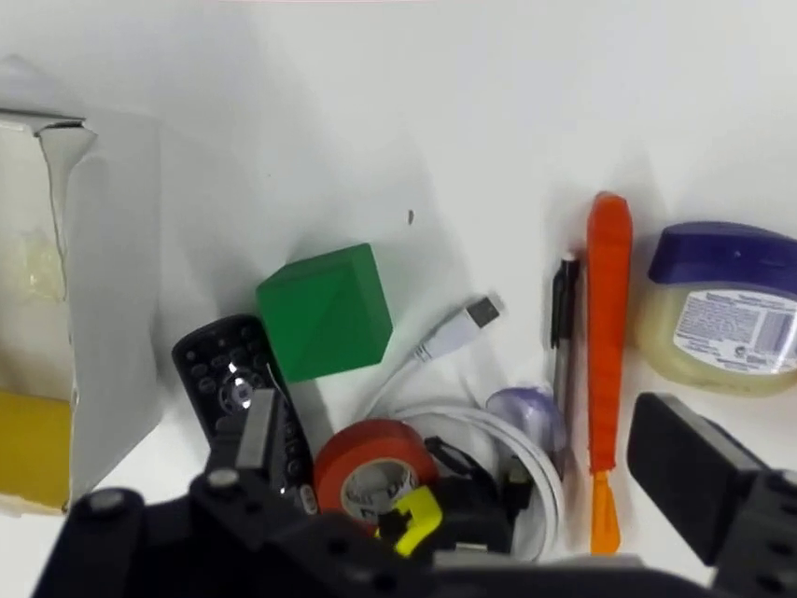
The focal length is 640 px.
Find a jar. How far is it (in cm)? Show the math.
Location: (734, 326)
Endpoints: (715, 391), (762, 230)
Apparent size = sqrt((762 - 715)^2 + (391 - 230)^2) = 168 px
Physical size ≈ 6.9 cm
Distance = focal length * physical size / apparent size = 640 * 6.9 / 168 = 26.3 cm
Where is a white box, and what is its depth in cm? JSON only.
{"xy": [114, 309], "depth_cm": 30.2}
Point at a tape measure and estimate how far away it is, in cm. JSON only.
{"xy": [457, 506], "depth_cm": 32.3}
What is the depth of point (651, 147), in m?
0.291
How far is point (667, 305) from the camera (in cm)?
27.7
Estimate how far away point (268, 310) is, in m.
0.301
